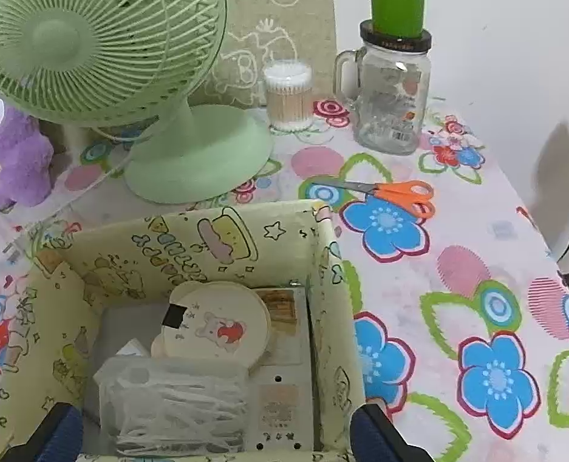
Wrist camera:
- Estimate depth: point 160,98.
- Approx. 28.3 cm.
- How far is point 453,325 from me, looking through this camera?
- Approx. 27.5 cm.
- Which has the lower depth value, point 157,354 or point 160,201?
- Point 157,354.
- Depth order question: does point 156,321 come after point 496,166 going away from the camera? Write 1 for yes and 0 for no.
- 0
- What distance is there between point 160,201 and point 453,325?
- Approx. 30.9 cm.
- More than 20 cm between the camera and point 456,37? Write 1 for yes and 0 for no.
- 1
